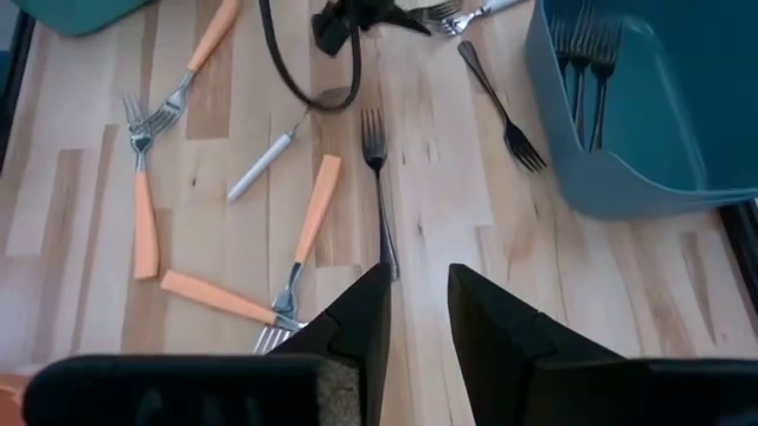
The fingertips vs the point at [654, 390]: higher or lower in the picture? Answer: Higher
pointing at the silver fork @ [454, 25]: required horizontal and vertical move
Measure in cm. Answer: 6.9 right; 10.6 up
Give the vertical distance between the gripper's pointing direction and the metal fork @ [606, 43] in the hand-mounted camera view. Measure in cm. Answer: 8.6 up
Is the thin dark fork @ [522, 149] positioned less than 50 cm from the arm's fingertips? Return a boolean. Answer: True
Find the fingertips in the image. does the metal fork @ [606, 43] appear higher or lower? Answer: Higher
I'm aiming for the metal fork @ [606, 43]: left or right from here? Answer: right
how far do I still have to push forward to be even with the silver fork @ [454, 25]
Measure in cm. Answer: 39.7
